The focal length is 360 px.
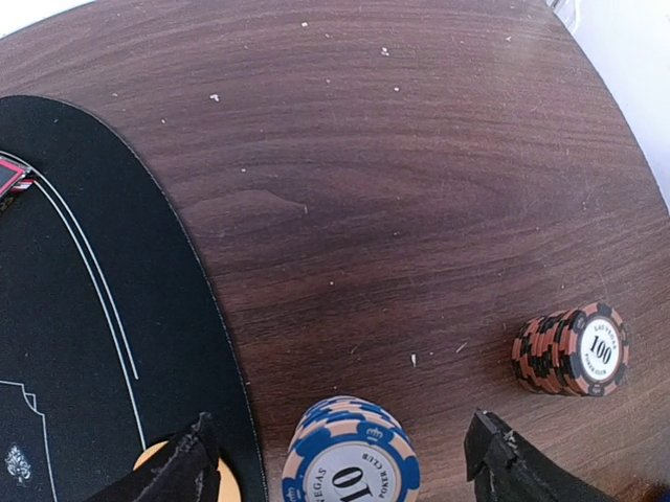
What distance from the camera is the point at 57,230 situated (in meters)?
0.144

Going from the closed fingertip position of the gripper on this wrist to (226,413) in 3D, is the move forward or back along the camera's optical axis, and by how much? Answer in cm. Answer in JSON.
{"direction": "forward", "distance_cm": 3.8}

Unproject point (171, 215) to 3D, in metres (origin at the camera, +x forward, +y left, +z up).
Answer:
(0.154, 0.079, 0.015)

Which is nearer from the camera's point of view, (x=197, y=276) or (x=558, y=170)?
(x=197, y=276)

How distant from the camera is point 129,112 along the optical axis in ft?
0.567

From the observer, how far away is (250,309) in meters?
0.147

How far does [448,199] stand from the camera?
17.6 centimetres

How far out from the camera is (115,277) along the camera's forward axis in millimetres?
141

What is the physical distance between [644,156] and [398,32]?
23.0 centimetres

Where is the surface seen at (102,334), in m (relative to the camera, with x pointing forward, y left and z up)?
(0.133, 0.108, -0.039)

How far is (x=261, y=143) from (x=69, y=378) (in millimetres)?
150

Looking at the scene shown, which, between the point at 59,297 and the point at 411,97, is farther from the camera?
the point at 411,97

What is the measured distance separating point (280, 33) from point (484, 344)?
8.73 inches

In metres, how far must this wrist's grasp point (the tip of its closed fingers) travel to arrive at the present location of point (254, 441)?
0.056

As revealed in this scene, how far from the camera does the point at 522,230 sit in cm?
17.6

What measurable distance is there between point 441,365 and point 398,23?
0.749 ft

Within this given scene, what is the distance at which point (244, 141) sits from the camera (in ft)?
0.569

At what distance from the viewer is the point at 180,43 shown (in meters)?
0.194

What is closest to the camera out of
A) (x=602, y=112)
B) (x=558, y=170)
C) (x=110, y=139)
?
(x=110, y=139)

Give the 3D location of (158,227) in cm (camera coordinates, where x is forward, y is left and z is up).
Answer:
(15.1, 8.5, 1.0)

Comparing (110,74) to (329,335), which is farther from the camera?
(110,74)

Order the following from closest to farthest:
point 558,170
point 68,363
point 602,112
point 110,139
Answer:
point 68,363
point 110,139
point 558,170
point 602,112

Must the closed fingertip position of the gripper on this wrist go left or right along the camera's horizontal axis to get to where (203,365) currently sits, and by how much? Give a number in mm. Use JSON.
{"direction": "left", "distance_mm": 58}

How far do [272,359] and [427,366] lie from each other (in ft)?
0.221

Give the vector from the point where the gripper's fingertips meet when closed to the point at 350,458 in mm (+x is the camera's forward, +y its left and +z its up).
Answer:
(-5, -1, -4)

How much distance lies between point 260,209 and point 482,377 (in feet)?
0.426

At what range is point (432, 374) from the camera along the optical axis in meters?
0.147
